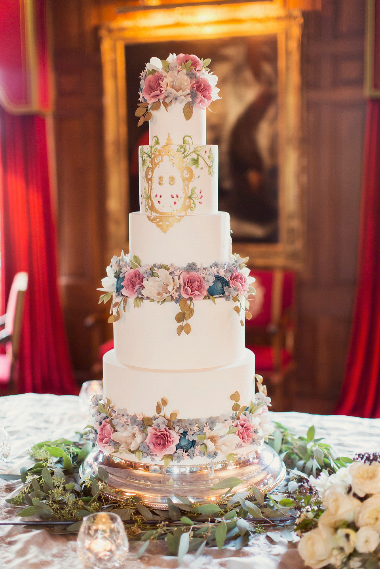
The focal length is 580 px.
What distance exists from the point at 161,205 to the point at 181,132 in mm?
315

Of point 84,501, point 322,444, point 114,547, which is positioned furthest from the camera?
point 322,444

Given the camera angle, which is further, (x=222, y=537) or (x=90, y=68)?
(x=90, y=68)

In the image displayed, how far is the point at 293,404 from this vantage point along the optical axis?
543 cm

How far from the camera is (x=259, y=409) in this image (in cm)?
242

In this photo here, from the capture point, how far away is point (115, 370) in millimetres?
2393

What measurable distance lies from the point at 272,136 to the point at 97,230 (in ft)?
6.58

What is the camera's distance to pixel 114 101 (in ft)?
18.6

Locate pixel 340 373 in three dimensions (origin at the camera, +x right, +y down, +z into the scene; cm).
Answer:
(144, 86, 552)

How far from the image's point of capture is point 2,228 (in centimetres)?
576

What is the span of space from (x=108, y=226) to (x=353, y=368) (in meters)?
2.76

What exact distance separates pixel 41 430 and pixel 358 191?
3.64 m

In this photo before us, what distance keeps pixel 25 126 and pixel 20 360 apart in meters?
2.34

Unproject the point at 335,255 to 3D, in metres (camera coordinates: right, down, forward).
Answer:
(1.37, -0.27, 5.42)

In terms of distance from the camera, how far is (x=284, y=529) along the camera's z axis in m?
2.03

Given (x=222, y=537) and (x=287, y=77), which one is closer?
(x=222, y=537)

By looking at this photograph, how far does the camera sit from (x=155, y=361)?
2318mm

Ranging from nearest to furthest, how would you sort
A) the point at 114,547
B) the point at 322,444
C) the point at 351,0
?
the point at 114,547 → the point at 322,444 → the point at 351,0

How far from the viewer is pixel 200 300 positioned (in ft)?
7.54

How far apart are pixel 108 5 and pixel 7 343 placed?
3.39 metres

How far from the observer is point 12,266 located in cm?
582

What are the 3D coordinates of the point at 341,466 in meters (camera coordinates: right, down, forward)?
(0.66, 0.79, 2.50)
